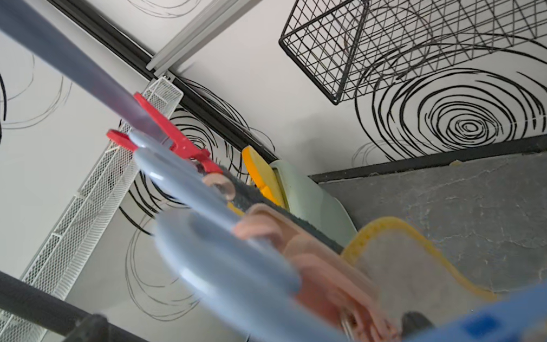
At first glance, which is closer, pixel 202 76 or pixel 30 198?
pixel 30 198

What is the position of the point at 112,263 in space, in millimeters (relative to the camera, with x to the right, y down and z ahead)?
(-290, 149, 669)

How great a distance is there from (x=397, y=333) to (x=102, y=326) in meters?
0.088

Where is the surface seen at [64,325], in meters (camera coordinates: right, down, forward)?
(-0.175, 0.116, 0.315)

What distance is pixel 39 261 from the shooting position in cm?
57.0

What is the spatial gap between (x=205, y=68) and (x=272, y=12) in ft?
0.740

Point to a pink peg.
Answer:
(323, 278)

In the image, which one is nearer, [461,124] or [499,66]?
[499,66]

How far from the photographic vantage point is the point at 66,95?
635 mm

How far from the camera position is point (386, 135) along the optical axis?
0.665 m

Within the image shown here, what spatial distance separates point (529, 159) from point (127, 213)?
65.1 cm

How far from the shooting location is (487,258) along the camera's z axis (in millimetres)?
485

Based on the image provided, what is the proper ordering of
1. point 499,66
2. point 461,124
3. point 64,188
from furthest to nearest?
point 64,188 → point 461,124 → point 499,66

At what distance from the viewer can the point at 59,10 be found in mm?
630

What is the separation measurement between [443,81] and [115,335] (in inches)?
19.69

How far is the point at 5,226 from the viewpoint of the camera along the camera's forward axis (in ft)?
1.870

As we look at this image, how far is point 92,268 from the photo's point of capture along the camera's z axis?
64.9 centimetres

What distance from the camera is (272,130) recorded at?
2.622ft
